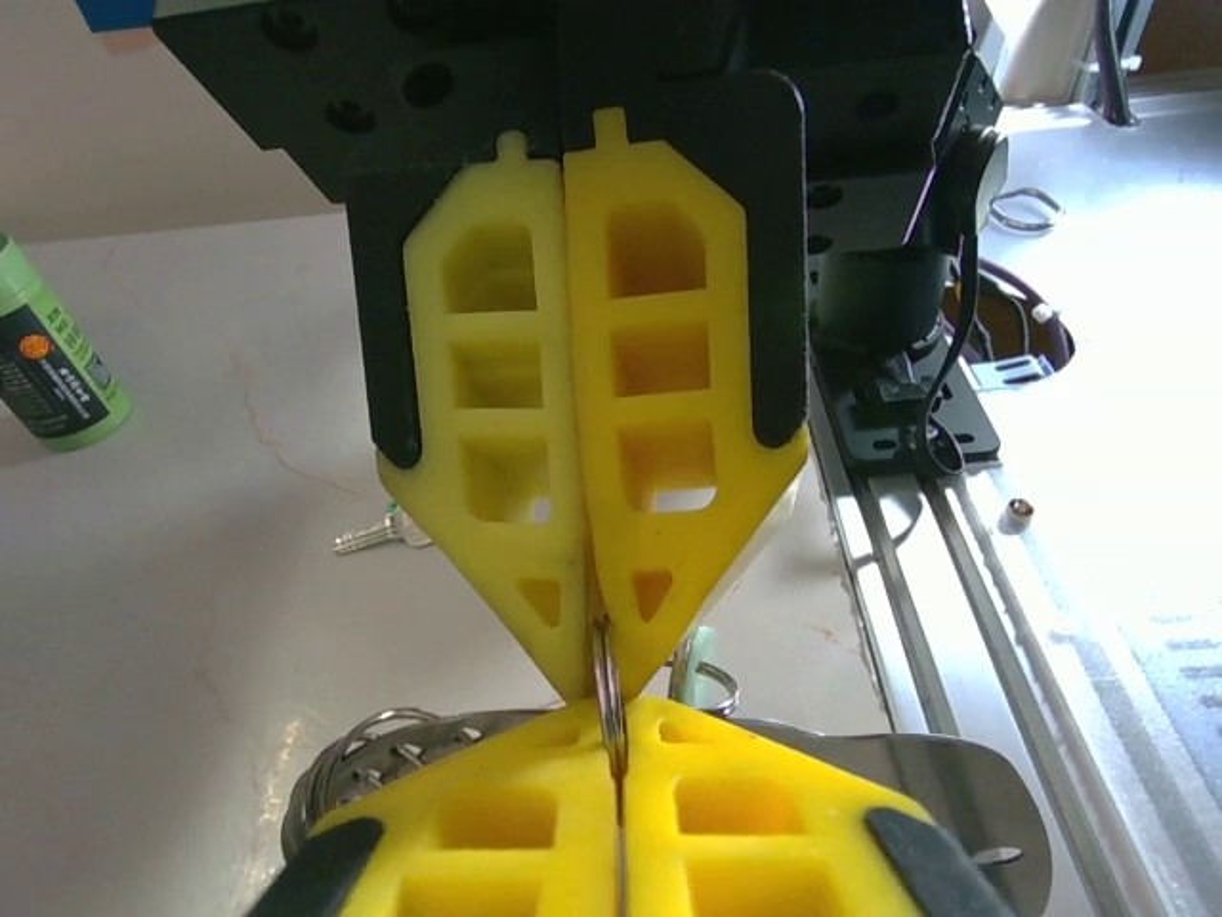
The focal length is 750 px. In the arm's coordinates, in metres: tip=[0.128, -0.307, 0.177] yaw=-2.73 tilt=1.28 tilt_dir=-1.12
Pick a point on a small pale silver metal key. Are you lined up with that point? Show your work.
Small pale silver metal key: pixel (377, 537)
Spot straight below the gripper: (624, 736)
Offset right in the image ≈ -0.129 m
Offset up in the image ≈ 0.181 m
Image right, in the arm's axes = (cos(yaw), sin(yaw)) = (cos(-2.73), sin(-2.73)) = (-0.916, -0.400)
Image up, in the arm's axes = (-sin(yaw), cos(yaw)) = (0.400, -0.916)
Move = offset right · image right + offset up · image up = -0.129 · (-0.916, -0.400) + 0.181 · (0.400, -0.916) = (0.191, -0.114) m
Target = tip + move = (0.128, -0.307) + (0.191, -0.114) = (0.319, -0.421) m
Length of the move = √(0.191² + (-0.114)²) = 0.222 m
Lined up (within 0.02 m)? 0.222 ≥ 0.02, so no
